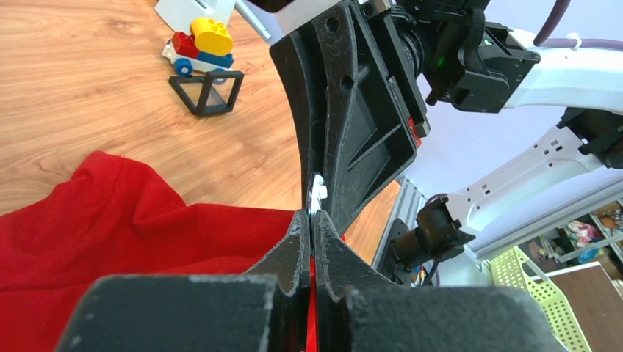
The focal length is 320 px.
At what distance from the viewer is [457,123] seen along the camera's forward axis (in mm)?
770

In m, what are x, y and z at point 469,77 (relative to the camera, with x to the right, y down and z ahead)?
(0.120, -0.081, 0.251)

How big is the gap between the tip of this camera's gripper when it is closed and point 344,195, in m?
0.028

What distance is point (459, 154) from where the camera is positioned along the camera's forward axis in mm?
799

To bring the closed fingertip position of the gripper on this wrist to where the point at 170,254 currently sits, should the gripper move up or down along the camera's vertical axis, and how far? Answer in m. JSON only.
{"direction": "down", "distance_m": 0.058}

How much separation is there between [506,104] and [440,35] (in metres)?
0.102

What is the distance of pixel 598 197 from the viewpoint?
69.2 cm

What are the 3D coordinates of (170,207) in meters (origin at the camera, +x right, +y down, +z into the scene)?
(-0.160, 0.031, 0.345)

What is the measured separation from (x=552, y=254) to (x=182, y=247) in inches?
200.88

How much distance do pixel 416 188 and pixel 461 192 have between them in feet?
1.193

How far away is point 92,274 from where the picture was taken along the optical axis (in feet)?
0.887

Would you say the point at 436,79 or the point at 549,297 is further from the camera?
the point at 549,297

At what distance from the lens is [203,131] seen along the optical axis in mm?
469

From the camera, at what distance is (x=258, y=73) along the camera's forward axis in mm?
673

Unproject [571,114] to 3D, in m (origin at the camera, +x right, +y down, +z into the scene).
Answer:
(0.327, -0.083, 0.404)

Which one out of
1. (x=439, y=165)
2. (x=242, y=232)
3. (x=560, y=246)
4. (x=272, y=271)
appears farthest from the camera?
(x=560, y=246)

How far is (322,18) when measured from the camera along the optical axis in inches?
6.79

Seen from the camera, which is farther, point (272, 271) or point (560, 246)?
point (560, 246)

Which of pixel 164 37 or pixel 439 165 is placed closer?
pixel 164 37

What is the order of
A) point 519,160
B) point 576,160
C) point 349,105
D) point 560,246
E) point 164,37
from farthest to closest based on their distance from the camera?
point 560,246 → point 164,37 → point 519,160 → point 576,160 → point 349,105

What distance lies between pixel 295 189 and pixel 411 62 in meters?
0.342

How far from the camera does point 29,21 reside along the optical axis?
0.384 m

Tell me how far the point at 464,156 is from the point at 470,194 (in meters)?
0.331

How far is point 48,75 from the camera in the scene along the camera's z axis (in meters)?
0.359

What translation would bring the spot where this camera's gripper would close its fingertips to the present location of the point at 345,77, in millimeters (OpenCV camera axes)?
(17, -73, 24)

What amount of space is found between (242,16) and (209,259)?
682 mm

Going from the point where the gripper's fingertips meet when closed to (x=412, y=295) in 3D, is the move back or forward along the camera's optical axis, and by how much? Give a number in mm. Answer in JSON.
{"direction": "back", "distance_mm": 116}
